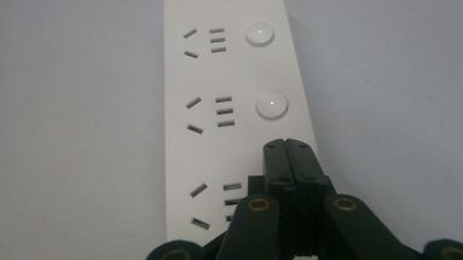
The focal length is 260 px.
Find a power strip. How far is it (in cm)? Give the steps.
Position in the image: (237, 105)
Endpoints: (166, 122), (310, 121)
Span in pixels = sqrt((310 - 166)^2 + (122 - 121)^2) = 144 px
Real span ≈ 6.5 cm
Depth = focal length * real span / span in pixels = 260 * 6.5 / 144 = 11.7 cm
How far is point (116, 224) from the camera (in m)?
0.14
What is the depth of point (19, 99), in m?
0.16
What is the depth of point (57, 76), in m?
0.17
